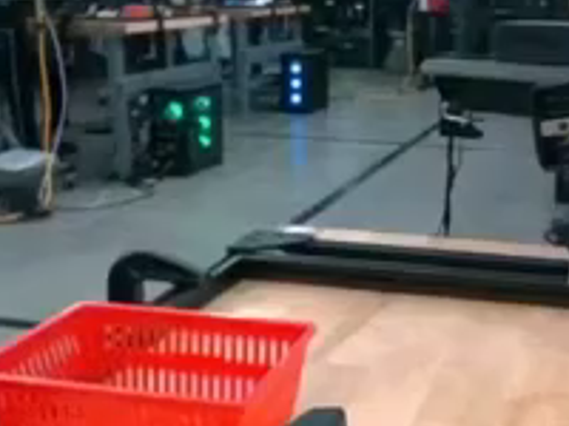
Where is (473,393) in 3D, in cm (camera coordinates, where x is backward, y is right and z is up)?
(-57.8, 12.2, -11.6)

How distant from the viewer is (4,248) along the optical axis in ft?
12.641

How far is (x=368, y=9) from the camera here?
17.479 ft

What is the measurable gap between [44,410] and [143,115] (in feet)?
14.064

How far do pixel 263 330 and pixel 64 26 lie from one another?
413.7 cm

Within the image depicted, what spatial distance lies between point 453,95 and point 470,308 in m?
0.573

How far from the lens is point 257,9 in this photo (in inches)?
199.80

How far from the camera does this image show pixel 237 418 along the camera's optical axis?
1.553ft

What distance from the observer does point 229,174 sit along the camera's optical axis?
15.169 feet

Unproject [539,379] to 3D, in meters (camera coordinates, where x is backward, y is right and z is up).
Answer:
(-0.593, 0.169, -0.111)

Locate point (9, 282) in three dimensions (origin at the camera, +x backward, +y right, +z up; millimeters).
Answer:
(-3415, -930, -249)

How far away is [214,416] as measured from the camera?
0.479 meters

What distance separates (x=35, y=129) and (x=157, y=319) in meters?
4.334

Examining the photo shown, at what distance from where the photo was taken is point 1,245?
3901 millimetres

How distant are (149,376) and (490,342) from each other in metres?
0.240

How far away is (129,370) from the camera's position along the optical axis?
61.2cm

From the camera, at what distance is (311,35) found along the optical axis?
547.2 centimetres
